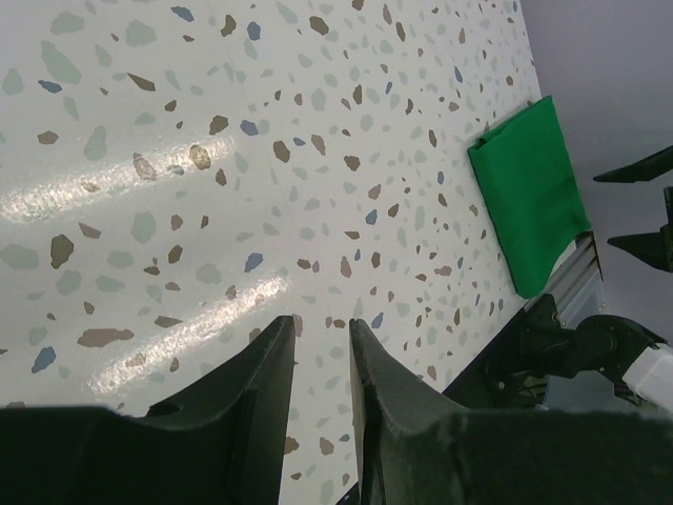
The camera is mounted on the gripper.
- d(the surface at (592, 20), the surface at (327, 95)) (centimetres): 46.9
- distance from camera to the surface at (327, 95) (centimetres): 37.7
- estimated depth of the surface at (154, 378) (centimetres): 27.9
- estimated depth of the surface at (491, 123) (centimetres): 54.7
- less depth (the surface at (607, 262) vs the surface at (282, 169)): surface at (282, 169)
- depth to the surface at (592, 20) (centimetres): 58.5
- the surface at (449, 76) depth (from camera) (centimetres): 49.3
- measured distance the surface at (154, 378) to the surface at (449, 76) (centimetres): 45.0
